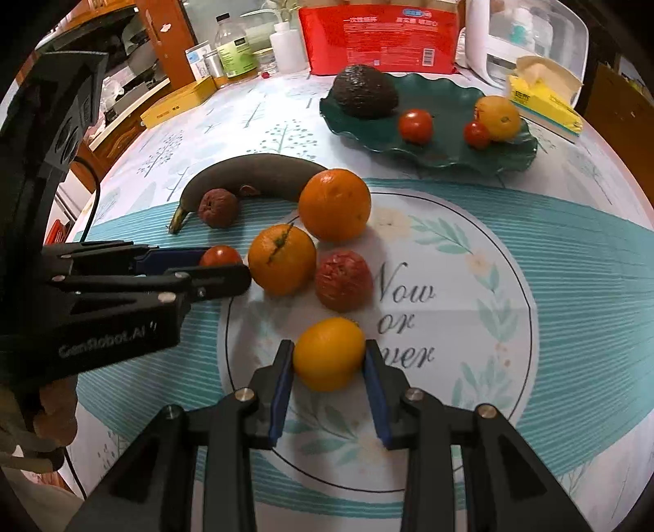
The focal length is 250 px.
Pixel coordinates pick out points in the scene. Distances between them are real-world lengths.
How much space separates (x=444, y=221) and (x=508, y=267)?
0.183ft

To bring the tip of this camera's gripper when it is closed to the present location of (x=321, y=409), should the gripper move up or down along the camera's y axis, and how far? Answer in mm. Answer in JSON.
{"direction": "down", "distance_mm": 30}

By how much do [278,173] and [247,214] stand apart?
43mm

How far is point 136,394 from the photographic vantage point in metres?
0.130

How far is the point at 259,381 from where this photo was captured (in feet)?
0.286

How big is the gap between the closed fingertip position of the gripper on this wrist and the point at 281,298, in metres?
0.043

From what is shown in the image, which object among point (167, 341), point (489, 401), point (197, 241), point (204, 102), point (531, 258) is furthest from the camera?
point (204, 102)

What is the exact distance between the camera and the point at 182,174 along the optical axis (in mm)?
242

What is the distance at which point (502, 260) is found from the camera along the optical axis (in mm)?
138

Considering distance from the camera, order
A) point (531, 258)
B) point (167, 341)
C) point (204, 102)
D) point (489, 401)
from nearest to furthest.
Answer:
point (167, 341) → point (489, 401) → point (531, 258) → point (204, 102)

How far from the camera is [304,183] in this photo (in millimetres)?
162

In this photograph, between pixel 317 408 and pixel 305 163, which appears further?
pixel 305 163

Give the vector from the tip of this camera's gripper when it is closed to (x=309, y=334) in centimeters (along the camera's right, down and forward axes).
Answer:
(-0.9, -1.3, -1.9)

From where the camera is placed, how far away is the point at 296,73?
0.379 meters

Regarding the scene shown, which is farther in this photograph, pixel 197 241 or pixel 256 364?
pixel 197 241

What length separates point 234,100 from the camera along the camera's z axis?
34.5 centimetres

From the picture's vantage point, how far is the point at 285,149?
0.224 m

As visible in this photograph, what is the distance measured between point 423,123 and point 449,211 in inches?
3.43

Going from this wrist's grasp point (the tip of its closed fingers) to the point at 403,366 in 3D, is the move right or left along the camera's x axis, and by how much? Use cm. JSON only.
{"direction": "right", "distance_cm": 3.8}

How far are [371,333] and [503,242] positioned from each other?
116mm

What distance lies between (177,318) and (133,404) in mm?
133

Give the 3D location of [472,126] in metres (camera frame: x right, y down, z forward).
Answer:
(0.137, -0.146, 0.173)

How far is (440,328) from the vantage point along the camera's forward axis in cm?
12.7

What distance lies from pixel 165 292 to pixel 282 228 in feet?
0.229

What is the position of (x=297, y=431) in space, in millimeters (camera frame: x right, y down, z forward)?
(-16, 78, 112)

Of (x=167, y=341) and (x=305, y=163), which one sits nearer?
(x=167, y=341)

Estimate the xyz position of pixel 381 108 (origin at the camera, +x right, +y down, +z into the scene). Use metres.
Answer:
(0.055, -0.177, 0.207)
